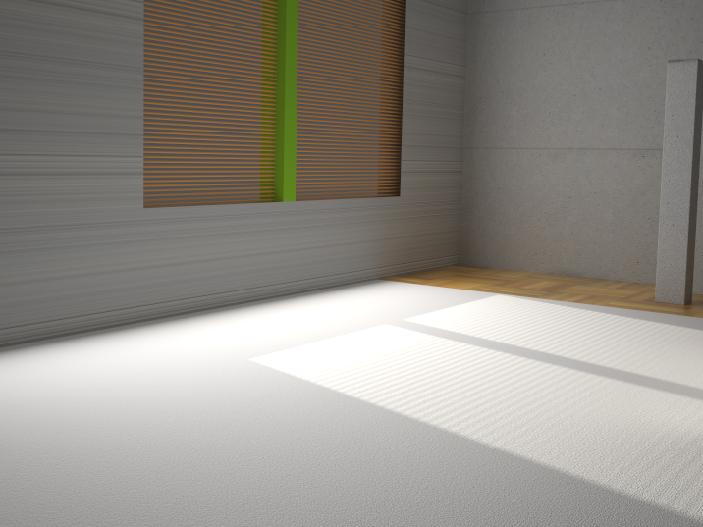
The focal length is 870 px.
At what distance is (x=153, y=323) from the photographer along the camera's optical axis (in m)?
5.00

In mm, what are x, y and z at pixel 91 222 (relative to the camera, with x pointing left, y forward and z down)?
(1414, 4660, -224)

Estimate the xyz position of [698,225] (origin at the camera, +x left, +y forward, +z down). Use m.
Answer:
(-2.59, 6.61, -0.29)

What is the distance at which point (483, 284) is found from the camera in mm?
6947

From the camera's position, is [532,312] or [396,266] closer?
[532,312]

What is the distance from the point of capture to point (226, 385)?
3.70 meters

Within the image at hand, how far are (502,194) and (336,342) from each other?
372cm

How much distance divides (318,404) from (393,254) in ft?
12.6

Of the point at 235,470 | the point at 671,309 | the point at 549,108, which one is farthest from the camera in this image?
the point at 549,108

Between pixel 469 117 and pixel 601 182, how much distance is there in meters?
1.36

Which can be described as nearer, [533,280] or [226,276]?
[226,276]

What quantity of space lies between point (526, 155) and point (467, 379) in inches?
165

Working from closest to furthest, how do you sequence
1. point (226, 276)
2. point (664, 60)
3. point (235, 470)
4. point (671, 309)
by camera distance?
point (235, 470) → point (226, 276) → point (671, 309) → point (664, 60)

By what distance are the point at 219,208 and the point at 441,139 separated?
288cm

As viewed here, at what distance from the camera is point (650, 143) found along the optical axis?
23.3 ft

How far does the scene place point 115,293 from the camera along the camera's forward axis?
4.84m

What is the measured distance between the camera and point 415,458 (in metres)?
2.87

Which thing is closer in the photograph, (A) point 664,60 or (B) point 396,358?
(B) point 396,358

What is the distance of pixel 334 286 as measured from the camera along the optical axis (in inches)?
259

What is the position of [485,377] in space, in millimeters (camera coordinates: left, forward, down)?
(-603, 3973, 513)

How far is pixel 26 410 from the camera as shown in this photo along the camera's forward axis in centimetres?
325

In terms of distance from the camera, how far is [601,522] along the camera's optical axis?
2.42 metres

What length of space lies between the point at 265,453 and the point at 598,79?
5.45 metres
